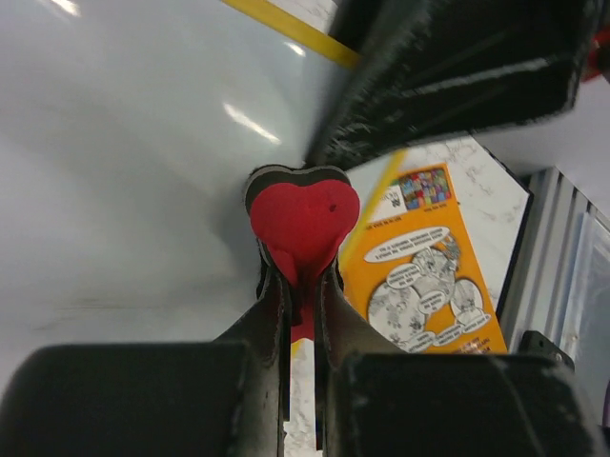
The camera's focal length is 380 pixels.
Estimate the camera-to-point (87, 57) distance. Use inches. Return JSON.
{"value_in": 3.8}
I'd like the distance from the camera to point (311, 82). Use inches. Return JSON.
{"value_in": 4.8}
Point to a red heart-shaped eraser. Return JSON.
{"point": [302, 214]}
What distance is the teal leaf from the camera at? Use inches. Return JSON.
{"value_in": null}
